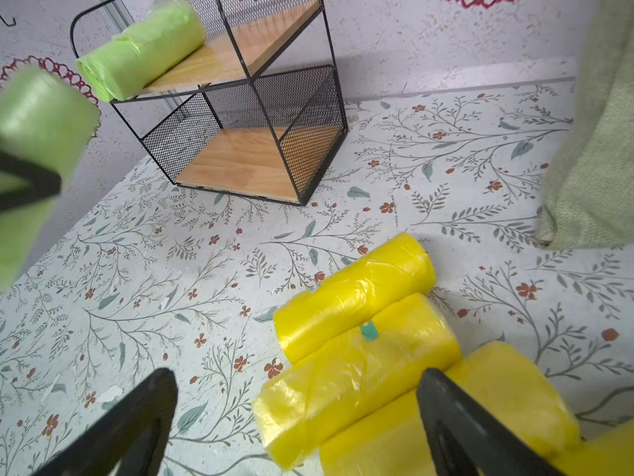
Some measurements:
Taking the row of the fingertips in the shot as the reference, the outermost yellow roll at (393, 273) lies above it.
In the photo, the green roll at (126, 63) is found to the left of the gripper.
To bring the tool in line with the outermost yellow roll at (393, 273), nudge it right.
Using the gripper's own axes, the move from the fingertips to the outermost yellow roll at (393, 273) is 0.076 m right, 0.033 m down and 0.114 m forward.
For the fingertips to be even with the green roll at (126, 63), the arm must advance 0.301 m.
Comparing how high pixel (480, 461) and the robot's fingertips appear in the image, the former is lower.
